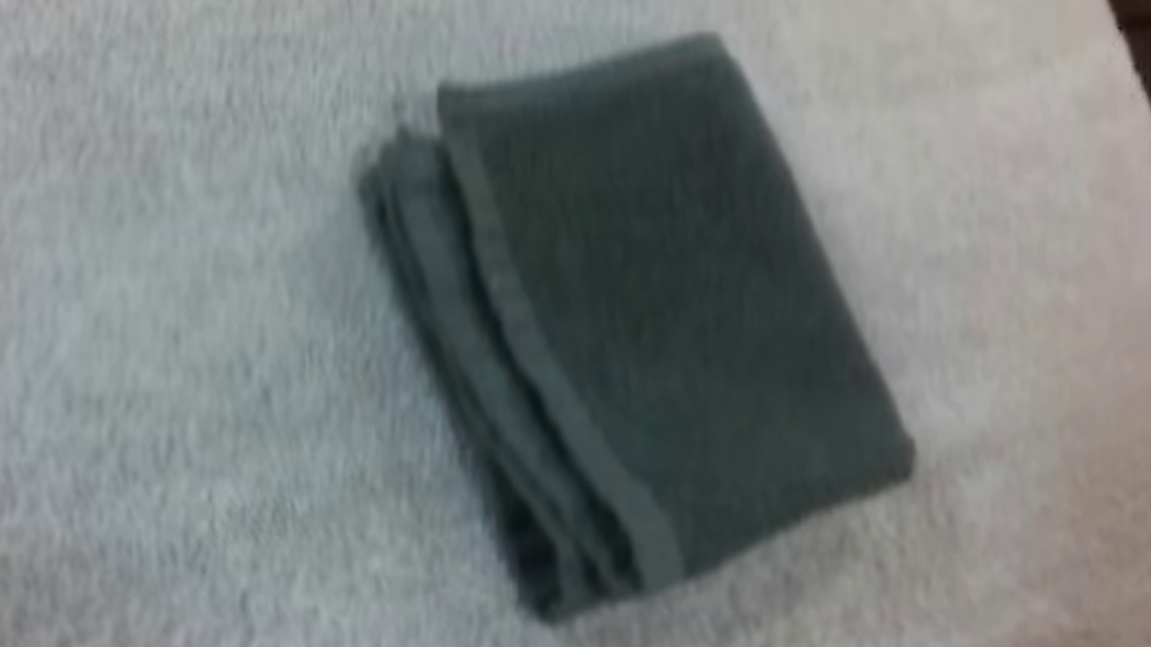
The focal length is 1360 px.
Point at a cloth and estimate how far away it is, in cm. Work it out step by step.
Location: (616, 250)
Opposite edges: (539, 78), (731, 554)
Size in the image = sqrt((731 - 539)^2 + (554 - 78)^2) = 513 px
Real size: about 14.2 cm
Distance from the camera = focal length * real size / size in the image = 1360 * 14.2 / 513 = 37.6 cm
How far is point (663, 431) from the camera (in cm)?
36.7
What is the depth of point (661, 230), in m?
0.388
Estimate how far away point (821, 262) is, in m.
0.418
